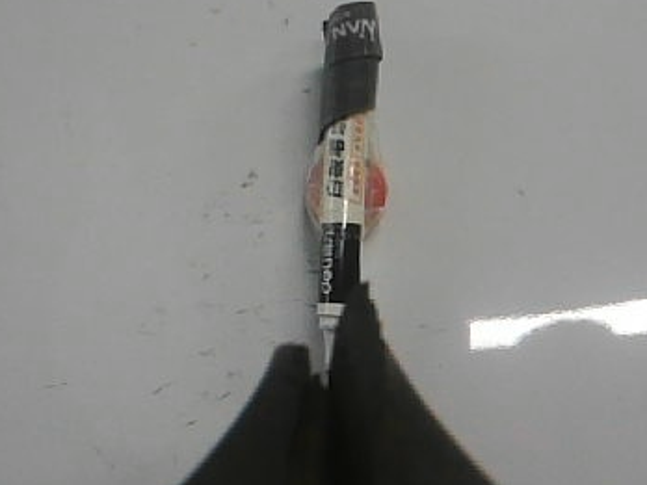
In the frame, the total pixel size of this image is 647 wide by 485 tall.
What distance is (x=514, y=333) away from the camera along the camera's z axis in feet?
1.07

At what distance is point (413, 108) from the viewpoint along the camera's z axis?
0.34 meters

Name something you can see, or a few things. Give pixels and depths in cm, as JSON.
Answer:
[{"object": "marker", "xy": [348, 158], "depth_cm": 23.2}, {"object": "whiteboard", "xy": [2, 75], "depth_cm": 36.2}]

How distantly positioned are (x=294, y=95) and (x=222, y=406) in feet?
0.39

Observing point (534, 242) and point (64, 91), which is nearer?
point (534, 242)

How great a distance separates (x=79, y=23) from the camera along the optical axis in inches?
14.26

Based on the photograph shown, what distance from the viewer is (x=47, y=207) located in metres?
0.35

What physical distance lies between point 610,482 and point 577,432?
19 millimetres

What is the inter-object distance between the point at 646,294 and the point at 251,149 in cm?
15.4

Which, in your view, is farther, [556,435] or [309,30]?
[309,30]

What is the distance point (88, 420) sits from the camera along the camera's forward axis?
33.6 cm

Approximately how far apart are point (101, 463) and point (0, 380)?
0.162 feet

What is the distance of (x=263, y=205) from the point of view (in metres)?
0.34

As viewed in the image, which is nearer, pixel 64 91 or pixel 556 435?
pixel 556 435

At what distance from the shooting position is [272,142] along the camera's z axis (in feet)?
1.14

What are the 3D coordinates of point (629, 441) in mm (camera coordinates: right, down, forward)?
(105, 68, 317)

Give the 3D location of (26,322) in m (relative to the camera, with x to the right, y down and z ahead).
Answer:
(-0.111, 0.030, 0.345)

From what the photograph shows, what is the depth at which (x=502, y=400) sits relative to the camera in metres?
0.32
